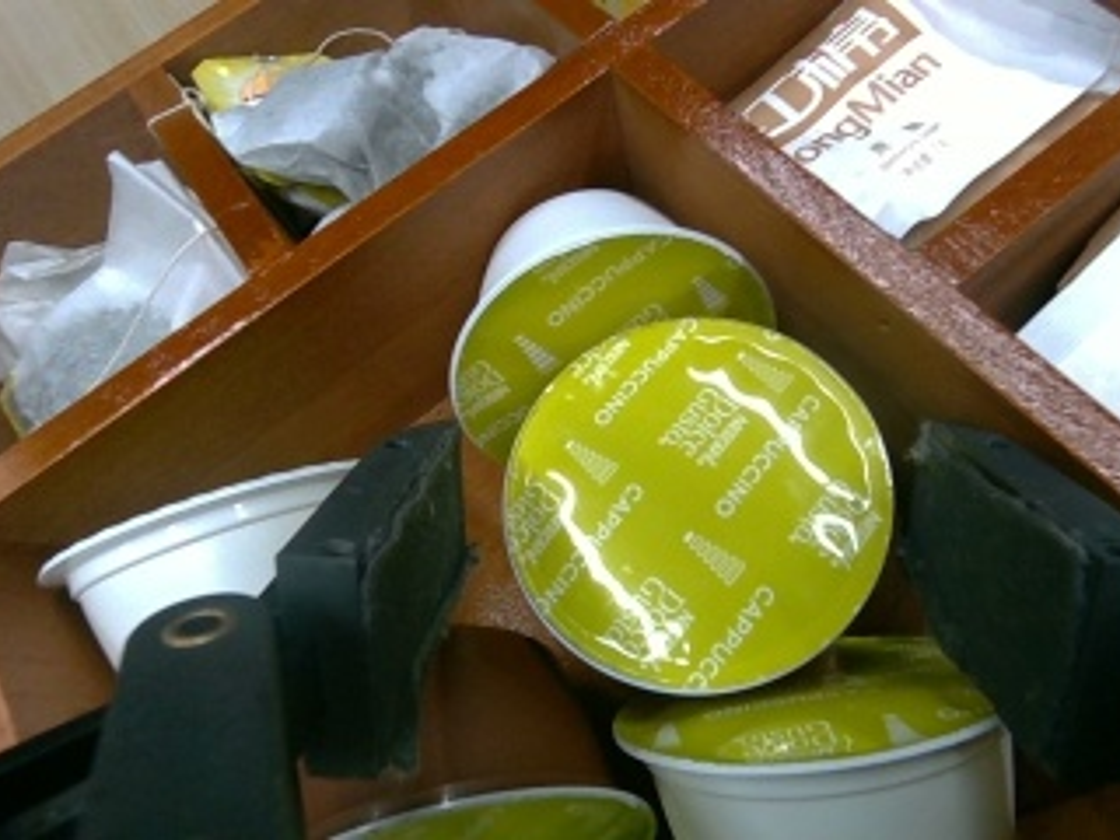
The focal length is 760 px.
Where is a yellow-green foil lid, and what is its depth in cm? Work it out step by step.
Pixel: (698, 498)
Edge pixels: (505, 505), (890, 505)
Size in the image = 890 - 505 = 385 px
Physical size ≈ 4.8 cm
Distance from the camera = focal length · physical size / size in the image = 760 · 4.8 / 385 = 9.5 cm
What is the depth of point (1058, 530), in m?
0.063
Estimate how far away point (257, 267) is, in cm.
11.5
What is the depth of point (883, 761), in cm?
7.6
